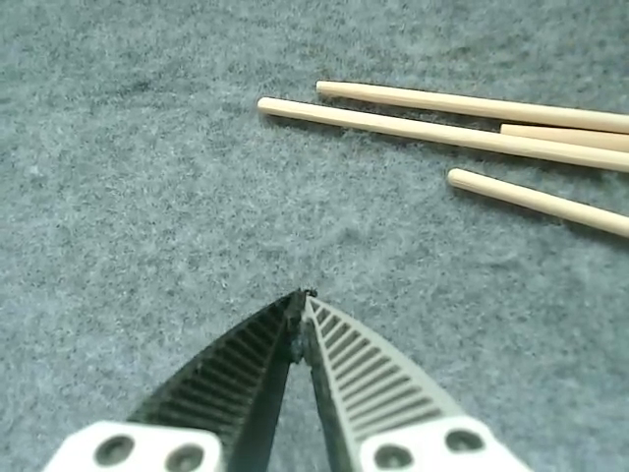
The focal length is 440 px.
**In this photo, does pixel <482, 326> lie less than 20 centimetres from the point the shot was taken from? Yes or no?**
Yes

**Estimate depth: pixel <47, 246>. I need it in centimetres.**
18.1 centimetres

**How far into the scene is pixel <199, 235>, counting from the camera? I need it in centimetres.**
16.5 centimetres

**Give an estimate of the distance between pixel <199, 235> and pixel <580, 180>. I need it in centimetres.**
13.0 centimetres

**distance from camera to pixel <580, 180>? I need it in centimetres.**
13.8 centimetres

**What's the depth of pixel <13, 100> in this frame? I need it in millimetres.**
198 millimetres

